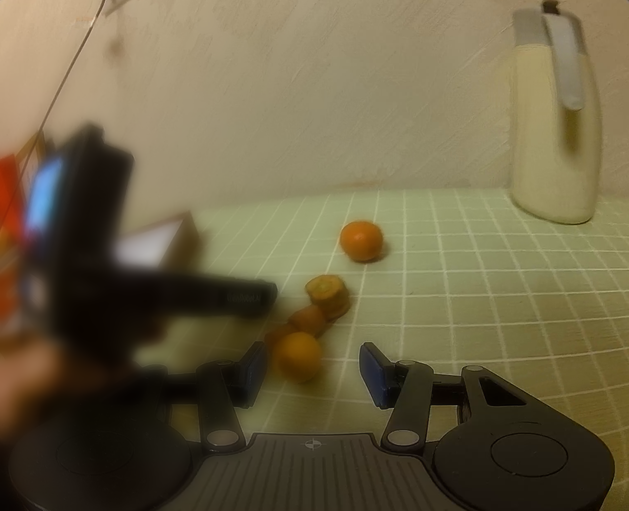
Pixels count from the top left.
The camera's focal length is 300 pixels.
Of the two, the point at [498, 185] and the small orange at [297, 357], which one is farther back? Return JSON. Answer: {"estimate": "point at [498, 185]"}
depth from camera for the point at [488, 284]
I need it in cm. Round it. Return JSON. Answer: {"estimate_cm": 24}
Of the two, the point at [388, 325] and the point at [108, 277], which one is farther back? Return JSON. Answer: {"estimate": "point at [388, 325]"}
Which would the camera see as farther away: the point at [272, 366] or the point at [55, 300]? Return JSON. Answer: {"estimate": "point at [272, 366]"}
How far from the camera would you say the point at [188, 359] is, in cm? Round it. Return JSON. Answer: {"estimate_cm": 23}
